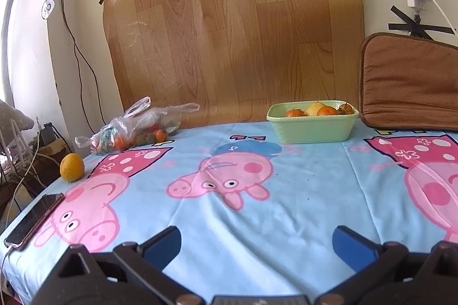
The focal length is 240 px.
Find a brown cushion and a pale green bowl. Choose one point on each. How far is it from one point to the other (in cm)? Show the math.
Brown cushion: pixel (416, 82), depth ≈ 52.0 cm
Pale green bowl: pixel (311, 126), depth ≈ 41.4 cm
Difference across the image ≈ 36.9 cm
Depth difference = 52.0 - 41.4 = 10.6 cm
Straight-line distance = √(difference across the image² + depth difference²) = √(36.9² + 10.6²) = 38.4 cm
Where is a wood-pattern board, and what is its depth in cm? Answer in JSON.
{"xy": [235, 30], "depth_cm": 54.7}
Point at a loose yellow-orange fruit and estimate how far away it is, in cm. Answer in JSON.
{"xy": [72, 166], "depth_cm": 41.0}
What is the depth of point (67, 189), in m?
0.39
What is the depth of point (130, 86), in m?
0.67
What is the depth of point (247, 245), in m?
0.23
